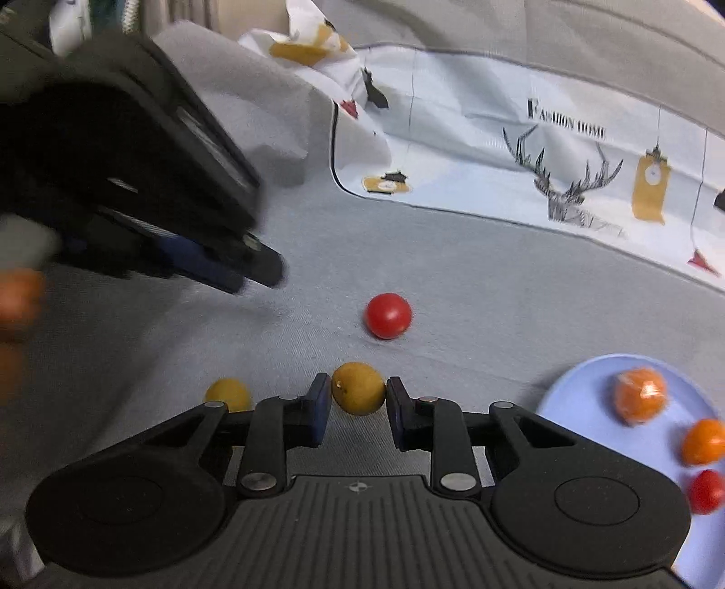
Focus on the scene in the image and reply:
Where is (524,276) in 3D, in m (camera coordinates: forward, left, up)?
(0.284, -0.149, 0.024)

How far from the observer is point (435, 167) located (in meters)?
0.444

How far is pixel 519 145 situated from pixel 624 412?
0.374 metres

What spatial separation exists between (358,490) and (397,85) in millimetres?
476

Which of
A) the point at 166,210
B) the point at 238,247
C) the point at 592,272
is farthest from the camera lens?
the point at 592,272

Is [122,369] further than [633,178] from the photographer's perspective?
No

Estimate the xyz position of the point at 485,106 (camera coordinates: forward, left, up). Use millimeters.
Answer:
(382, -170, 268)

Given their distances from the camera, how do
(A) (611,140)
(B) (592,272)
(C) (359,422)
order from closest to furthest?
(C) (359,422) → (B) (592,272) → (A) (611,140)

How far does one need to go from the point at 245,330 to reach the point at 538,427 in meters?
0.208

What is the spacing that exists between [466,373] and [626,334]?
0.164 metres

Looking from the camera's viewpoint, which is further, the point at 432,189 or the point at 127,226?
the point at 432,189

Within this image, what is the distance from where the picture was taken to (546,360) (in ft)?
0.708

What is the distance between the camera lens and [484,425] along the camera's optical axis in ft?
0.282

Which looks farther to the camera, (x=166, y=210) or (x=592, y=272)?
(x=592, y=272)

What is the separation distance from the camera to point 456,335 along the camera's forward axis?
0.236 metres

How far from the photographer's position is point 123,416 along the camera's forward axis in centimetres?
17.8

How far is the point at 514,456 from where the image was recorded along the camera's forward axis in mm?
63

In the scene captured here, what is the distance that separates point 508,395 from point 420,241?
6.96 inches

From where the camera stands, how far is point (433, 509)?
0.049m

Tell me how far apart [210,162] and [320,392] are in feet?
0.266

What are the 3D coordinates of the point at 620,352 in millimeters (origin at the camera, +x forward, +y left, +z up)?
(214, -212, -40)

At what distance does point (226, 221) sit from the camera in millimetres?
100

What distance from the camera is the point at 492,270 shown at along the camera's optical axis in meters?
0.289
